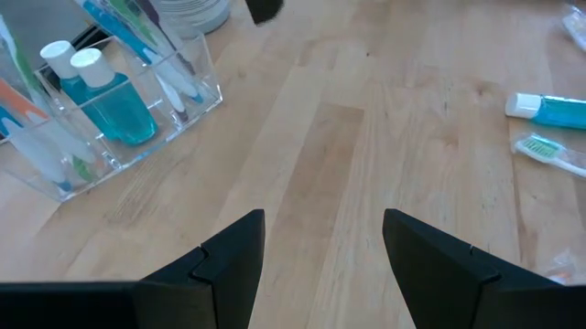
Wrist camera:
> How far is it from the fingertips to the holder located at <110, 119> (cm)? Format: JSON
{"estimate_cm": 22}
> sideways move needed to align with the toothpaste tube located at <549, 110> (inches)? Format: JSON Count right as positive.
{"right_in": 9}
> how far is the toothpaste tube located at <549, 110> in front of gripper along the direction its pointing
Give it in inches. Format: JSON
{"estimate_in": 7}
